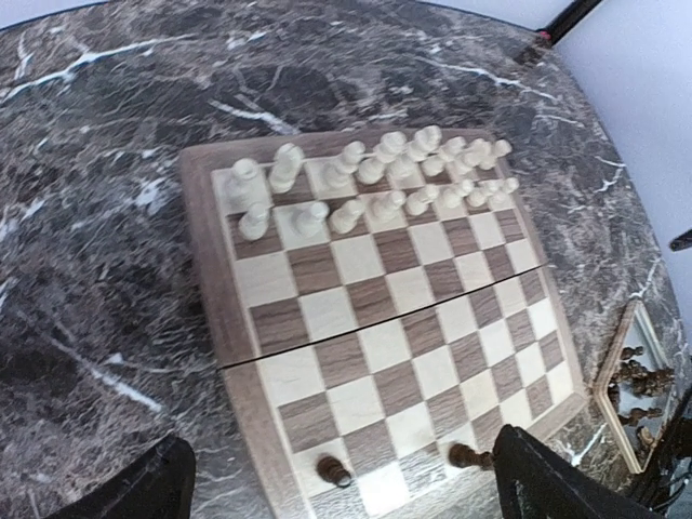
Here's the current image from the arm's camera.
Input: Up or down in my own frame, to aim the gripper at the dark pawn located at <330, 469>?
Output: Down
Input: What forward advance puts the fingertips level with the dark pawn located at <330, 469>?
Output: About 2.3 in
